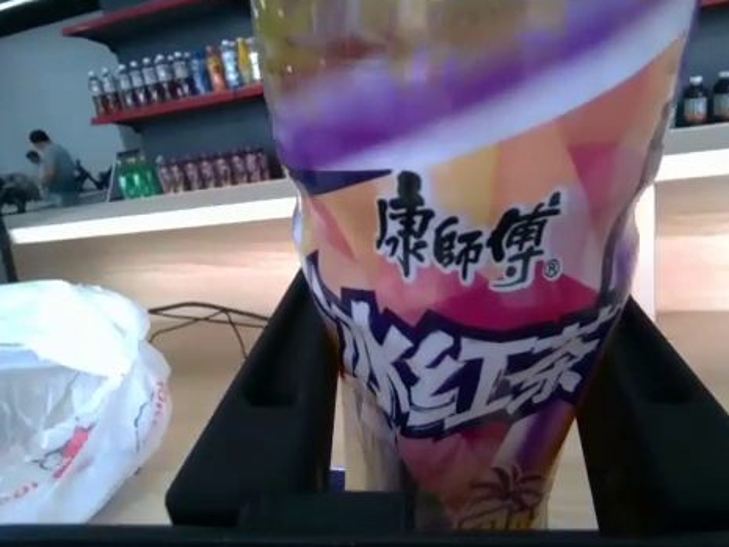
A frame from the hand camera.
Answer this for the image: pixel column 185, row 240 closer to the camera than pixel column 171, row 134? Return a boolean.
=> True
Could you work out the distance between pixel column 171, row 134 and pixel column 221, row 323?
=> 188.3 centimetres
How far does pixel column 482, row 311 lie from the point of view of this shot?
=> 7.1 centimetres
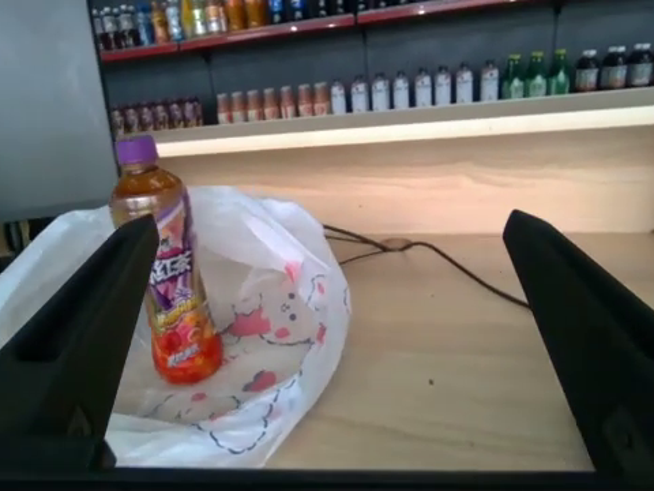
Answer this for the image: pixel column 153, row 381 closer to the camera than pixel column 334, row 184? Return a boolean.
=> True
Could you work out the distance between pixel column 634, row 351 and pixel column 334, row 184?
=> 58.2 centimetres
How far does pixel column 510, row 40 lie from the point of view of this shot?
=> 181.9 centimetres
